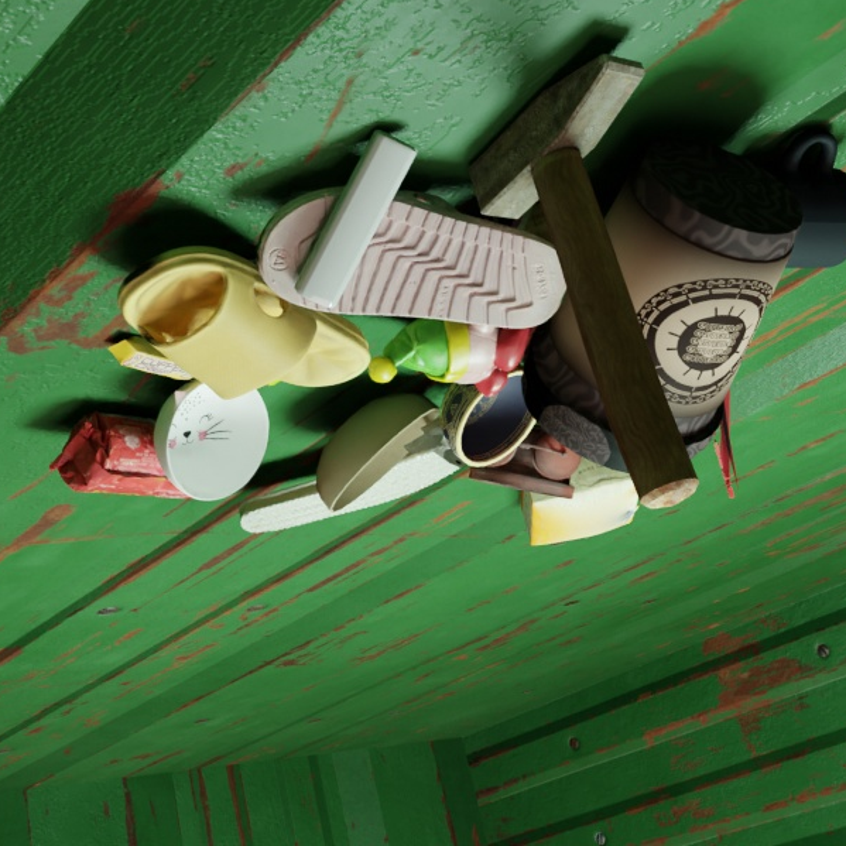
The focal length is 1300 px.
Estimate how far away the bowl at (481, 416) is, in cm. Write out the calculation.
Edge pixels: (443, 436), (535, 418)
True size across the line of sight ≈ 9.4 cm
Size in pixels = √((535 − 443)² + (436 − 418)²) = 94 px
Distance from the camera = focal length × true size / size in pixels = 1300 × 9.4 / 94 = 130.0 cm
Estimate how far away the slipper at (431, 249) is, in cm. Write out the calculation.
Edge pixels: (259, 243), (562, 271)
True size across the line of sight ≈ 22.9 cm
Size in pixels = √((562 − 259)² + (271 − 243)²) = 304 px
Distance from the camera = focal length × true size / size in pixels = 1300 × 22.9 / 304 = 97.9 cm
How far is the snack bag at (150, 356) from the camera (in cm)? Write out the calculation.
Edge pixels: (108, 349), (191, 375)
True size across the line of sight ≈ 7.3 cm
Size in pixels = √((191 − 108)² + (375 − 349)²) = 87 px
Distance from the camera = focal length × true size / size in pixels = 1300 × 7.3 / 87 = 109.1 cm
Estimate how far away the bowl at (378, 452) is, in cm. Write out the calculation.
Edge pixels: (315, 484), (432, 404)
True size across the line of sight ≈ 14.3 cm
Size in pixels = √((432 − 315)² + (484 − 404)²) = 142 px
Distance from the camera = focal length × true size / size in pixels = 1300 × 14.3 / 142 = 130.9 cm
